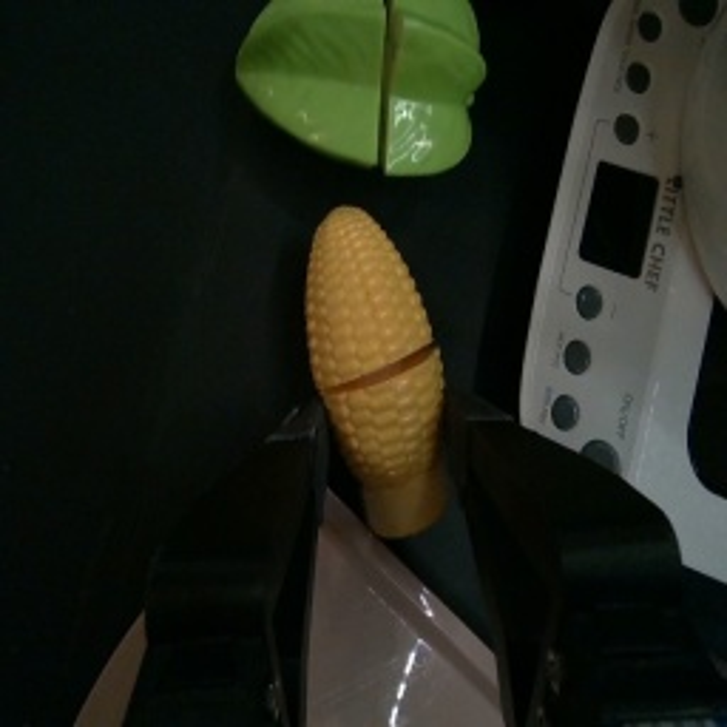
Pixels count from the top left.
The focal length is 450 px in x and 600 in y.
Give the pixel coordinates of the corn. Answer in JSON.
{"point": [376, 347]}

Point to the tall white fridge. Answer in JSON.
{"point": null}

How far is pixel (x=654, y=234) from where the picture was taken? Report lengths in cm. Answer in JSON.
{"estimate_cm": 14.7}

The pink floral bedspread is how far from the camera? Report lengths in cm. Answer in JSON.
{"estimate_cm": null}

